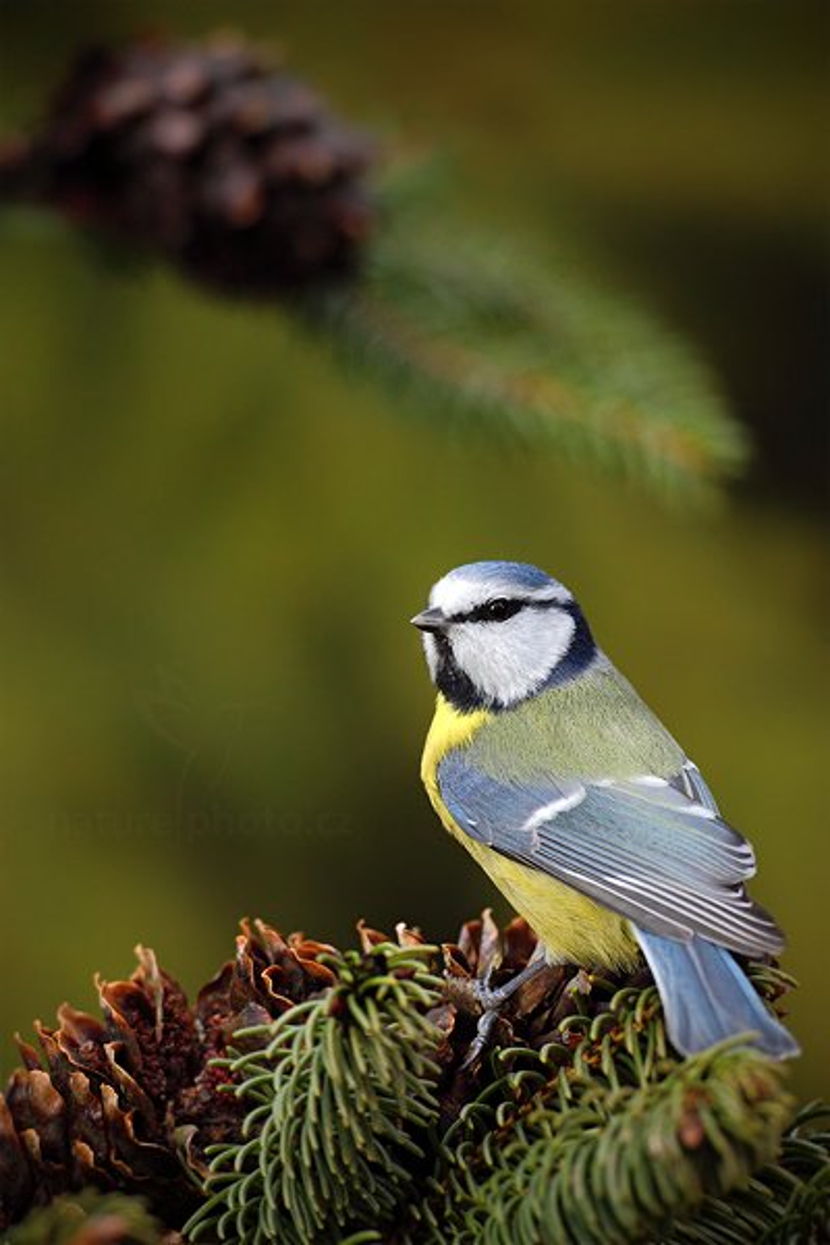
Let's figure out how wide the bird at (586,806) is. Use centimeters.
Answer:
4.3 cm.
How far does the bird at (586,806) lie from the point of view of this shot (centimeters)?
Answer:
43.2 cm.
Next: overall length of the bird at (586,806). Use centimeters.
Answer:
11.0 cm.
